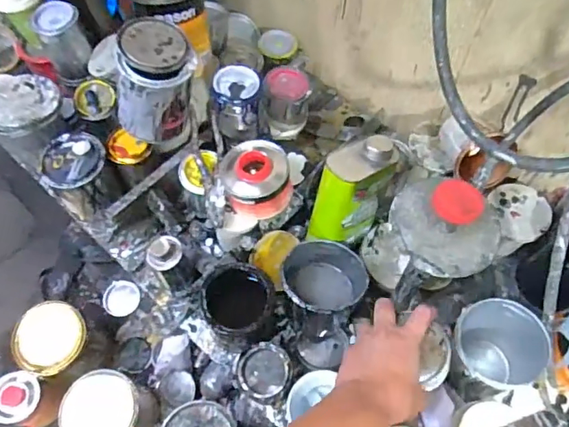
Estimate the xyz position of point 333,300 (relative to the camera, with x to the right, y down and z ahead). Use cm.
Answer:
(7.4, 13.1, 75.6)

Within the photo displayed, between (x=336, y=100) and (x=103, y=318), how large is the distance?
2.868 feet

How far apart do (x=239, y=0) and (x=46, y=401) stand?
1055mm

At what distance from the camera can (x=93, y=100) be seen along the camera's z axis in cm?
86.2

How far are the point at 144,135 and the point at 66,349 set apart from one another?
617 millimetres

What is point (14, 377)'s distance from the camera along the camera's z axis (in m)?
1.149

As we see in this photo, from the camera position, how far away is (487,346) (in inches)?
29.24

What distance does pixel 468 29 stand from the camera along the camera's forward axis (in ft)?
2.219

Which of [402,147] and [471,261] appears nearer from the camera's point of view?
[471,261]

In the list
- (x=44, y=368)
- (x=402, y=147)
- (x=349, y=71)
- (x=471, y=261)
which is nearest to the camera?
(x=471, y=261)

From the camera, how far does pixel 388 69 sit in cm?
85.7

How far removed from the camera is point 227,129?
2.586 feet

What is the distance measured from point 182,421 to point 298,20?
838 mm

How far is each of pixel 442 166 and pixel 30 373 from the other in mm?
999

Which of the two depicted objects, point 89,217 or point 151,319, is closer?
point 89,217

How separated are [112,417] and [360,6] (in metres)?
0.945

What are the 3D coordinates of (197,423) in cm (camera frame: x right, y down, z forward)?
(-18.2, 43.9, 105.2)

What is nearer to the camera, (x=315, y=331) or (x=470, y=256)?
(x=470, y=256)

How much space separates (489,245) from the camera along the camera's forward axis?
0.513 m

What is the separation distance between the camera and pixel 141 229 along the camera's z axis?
2.755 feet

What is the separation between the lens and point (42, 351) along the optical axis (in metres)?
1.130

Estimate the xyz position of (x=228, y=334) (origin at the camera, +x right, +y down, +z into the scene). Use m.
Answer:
(-0.074, 0.162, 0.671)

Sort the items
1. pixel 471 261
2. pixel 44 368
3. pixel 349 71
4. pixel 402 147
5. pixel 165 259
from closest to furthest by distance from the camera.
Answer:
pixel 471 261 < pixel 165 259 < pixel 402 147 < pixel 349 71 < pixel 44 368
